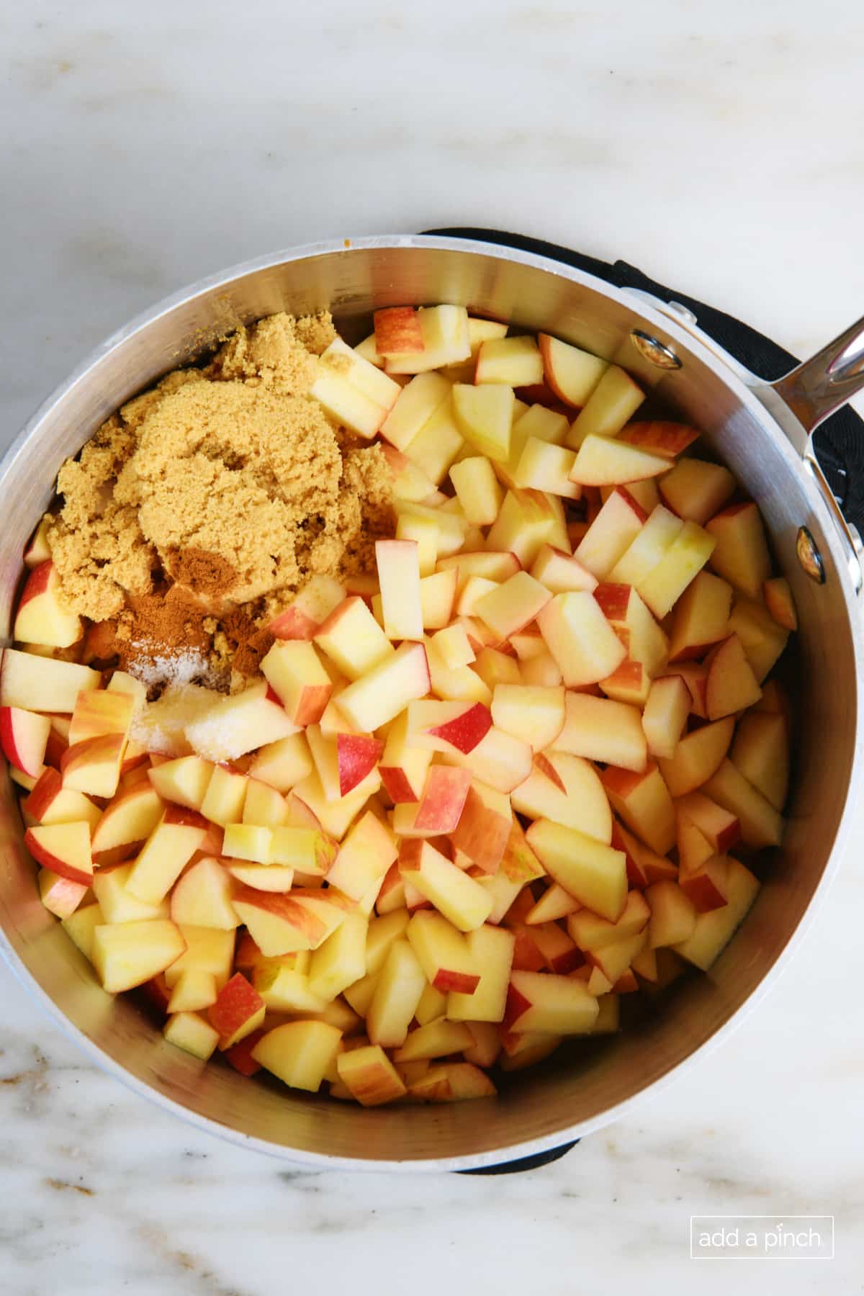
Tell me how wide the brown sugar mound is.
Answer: 85 millimeters
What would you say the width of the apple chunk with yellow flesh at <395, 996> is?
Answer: 12 millimeters
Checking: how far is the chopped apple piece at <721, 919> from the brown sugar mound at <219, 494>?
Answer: 177 millimeters
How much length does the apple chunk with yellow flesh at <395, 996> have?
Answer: 30 millimeters
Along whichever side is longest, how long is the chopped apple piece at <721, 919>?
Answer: 29 millimeters
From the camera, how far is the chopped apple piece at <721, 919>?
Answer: 356 millimeters
